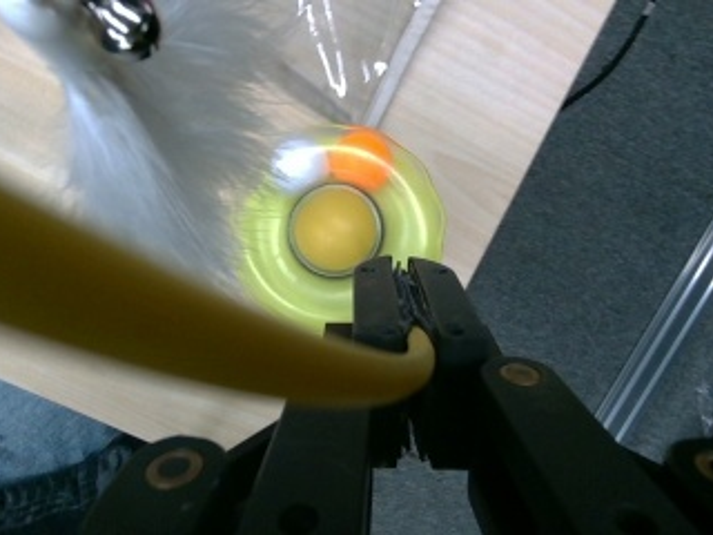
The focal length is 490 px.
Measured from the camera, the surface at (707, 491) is 5 cm away.
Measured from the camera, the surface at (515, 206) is 98 cm away.
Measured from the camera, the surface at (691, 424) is 106 cm away.
